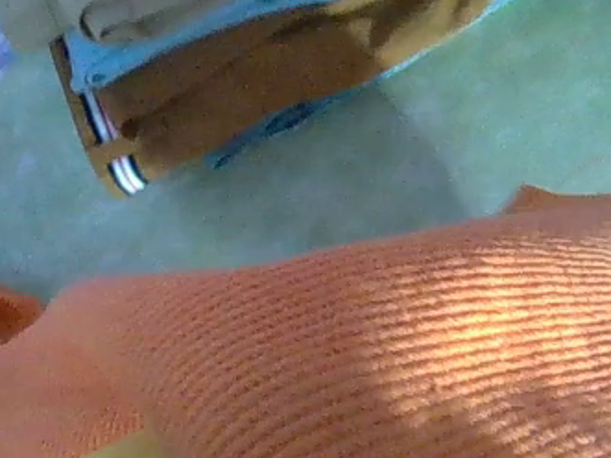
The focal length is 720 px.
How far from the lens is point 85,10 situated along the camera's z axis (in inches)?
13.12

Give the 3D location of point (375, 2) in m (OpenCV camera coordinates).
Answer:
(0.039, -0.128, 0.401)

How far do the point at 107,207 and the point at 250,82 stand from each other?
155mm

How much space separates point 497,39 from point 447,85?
0.04 meters

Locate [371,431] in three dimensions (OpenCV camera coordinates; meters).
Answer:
(0.006, 0.017, 0.065)

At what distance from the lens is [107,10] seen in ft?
1.10

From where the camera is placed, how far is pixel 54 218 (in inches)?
19.90

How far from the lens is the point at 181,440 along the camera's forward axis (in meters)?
0.07

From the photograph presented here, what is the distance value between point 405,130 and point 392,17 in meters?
0.07

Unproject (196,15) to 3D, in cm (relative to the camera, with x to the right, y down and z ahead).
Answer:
(-5.6, -10.9, 35.5)

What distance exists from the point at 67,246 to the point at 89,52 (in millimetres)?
164

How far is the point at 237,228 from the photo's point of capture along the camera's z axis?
444 mm

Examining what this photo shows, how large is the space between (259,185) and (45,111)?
217 mm

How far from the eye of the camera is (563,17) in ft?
1.35

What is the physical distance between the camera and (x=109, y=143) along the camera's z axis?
1.355 ft

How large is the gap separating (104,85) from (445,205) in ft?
0.66

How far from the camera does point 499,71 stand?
41.5cm

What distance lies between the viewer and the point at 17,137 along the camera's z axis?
21.82 inches
